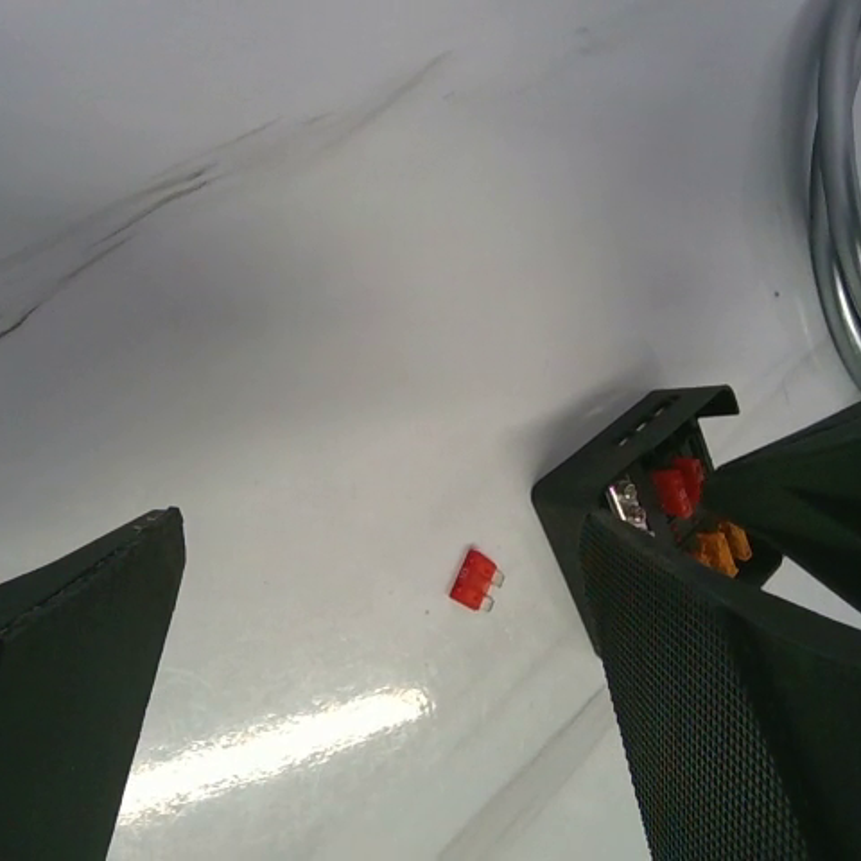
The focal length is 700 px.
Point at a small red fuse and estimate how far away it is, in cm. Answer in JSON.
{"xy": [478, 574], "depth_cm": 25.1}
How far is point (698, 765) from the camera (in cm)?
8.8
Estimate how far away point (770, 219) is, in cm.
34.3
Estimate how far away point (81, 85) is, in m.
0.185
